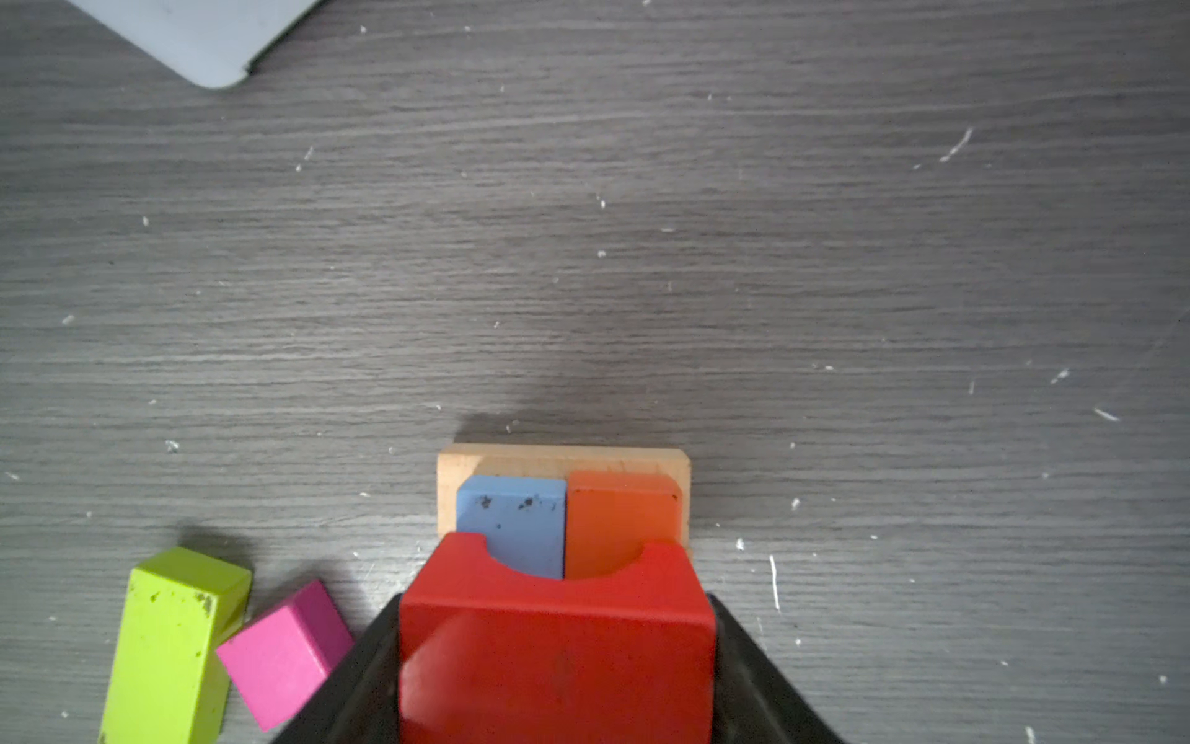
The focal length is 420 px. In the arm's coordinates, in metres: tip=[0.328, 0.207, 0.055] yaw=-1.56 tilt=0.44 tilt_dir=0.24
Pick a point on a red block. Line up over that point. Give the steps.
Red block: at (530, 659)
Where the gripper would land: (569, 611)
Gap right in the image ≈ -0.005 m
Gap up in the image ≈ 0.003 m
Image right, in the arm's axes = (cos(yaw), sin(yaw)) = (cos(-1.56), sin(-1.56)) = (0.011, -1.000)
Image up, in the arm's axes = (-sin(yaw), cos(yaw)) = (1.000, 0.011)
Move = gap right · image right + gap up · image up = -0.005 · (0.011, -1.000) + 0.003 · (1.000, 0.011) = (0.003, 0.005) m
Target = tip + move = (0.328, 0.207) + (0.003, 0.005) = (0.331, 0.212) m
Distance to move = √(0.003² + 0.005²) = 0.006 m
Lined up before moving (within 0.02 m)? 0.006 < 0.02, so yes
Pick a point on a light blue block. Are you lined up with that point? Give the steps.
Light blue block: at (514, 509)
Where the gripper would land: (569, 611)
Gap right in the image ≈ -0.016 m
Gap up in the image ≈ 0.017 m
Image right, in the arm's axes = (cos(yaw), sin(yaw)) = (cos(-1.56), sin(-1.56)) = (0.011, -1.000)
Image up, in the arm's axes = (-sin(yaw), cos(yaw)) = (1.000, 0.011)
Move = gap right · image right + gap up · image up = -0.016 · (0.011, -1.000) + 0.017 · (1.000, 0.011) = (0.017, 0.016) m
Target = tip + move = (0.328, 0.207) + (0.017, 0.016) = (0.345, 0.223) m
Distance to move = √(0.017² + 0.016²) = 0.023 m
Lined up (within 0.02 m)? 0.023 ≥ 0.02, so no
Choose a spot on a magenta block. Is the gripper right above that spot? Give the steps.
Magenta block: at (282, 655)
Where the gripper would land: (569, 611)
Gap right in the image ≈ -0.093 m
Gap up in the image ≈ -0.033 m
Image right, in the arm's axes = (cos(yaw), sin(yaw)) = (cos(-1.56), sin(-1.56)) = (0.011, -1.000)
Image up, in the arm's axes = (-sin(yaw), cos(yaw)) = (1.000, 0.011)
Move = gap right · image right + gap up · image up = -0.093 · (0.011, -1.000) + (-0.033) · (1.000, 0.011) = (-0.034, 0.093) m
Target = tip + move = (0.328, 0.207) + (-0.034, 0.093) = (0.294, 0.300) m
Distance to move = √((-0.034)² + 0.093²) = 0.099 m
Lined up (within 0.02 m)? 0.099 ≥ 0.02, so no
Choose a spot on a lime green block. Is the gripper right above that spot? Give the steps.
Lime green block: at (188, 593)
Where the gripper would land: (569, 611)
Gap right in the image ≈ -0.123 m
Gap up in the image ≈ -0.016 m (as if seen from straight overhead; perspective puts the point's pixel above the landing spot)
Image right, in the arm's axes = (cos(yaw), sin(yaw)) = (cos(-1.56), sin(-1.56)) = (0.011, -1.000)
Image up, in the arm's axes = (-sin(yaw), cos(yaw)) = (1.000, 0.011)
Move = gap right · image right + gap up · image up = -0.123 · (0.011, -1.000) + (-0.016) · (1.000, 0.011) = (-0.017, 0.123) m
Target = tip + move = (0.328, 0.207) + (-0.017, 0.123) = (0.311, 0.330) m
Distance to move = √((-0.017)² + 0.123²) = 0.124 m
Lined up (within 0.02 m)? 0.124 ≥ 0.02, so no
